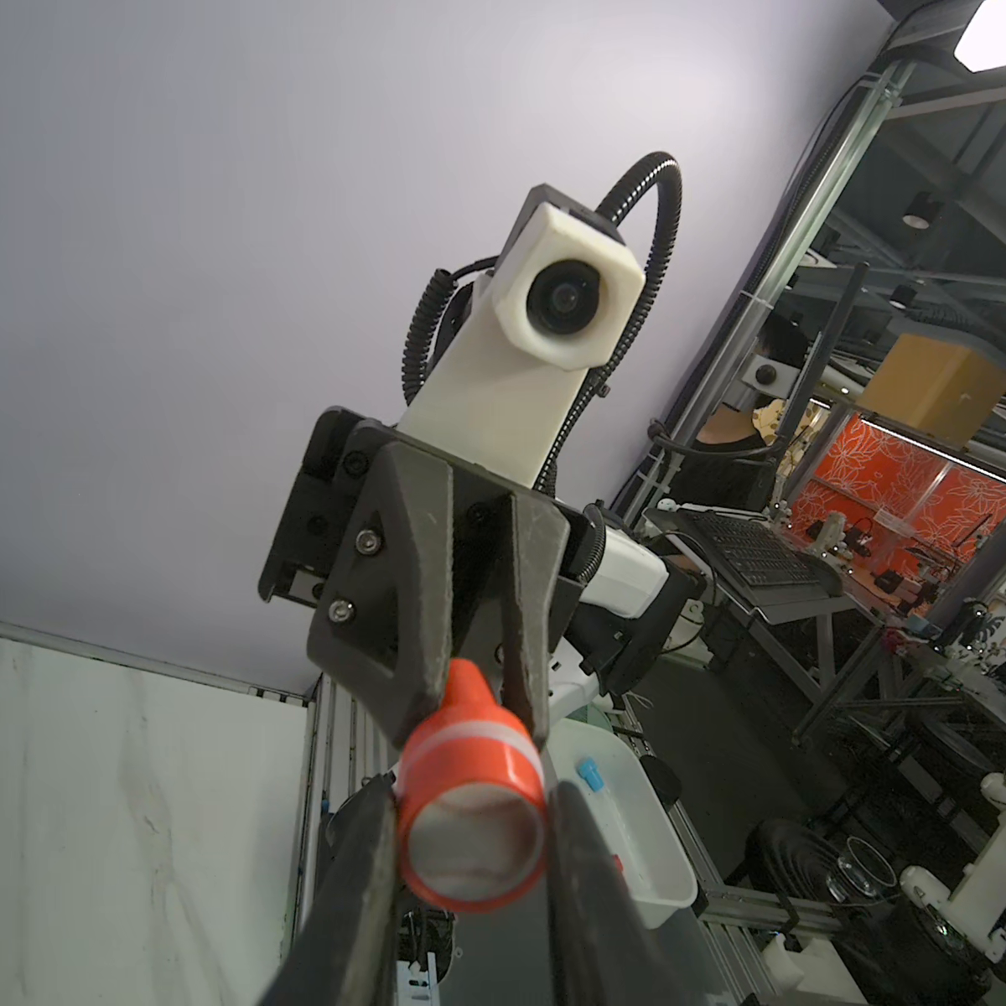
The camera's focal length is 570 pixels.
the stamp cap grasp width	23 mm
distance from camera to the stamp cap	83 mm
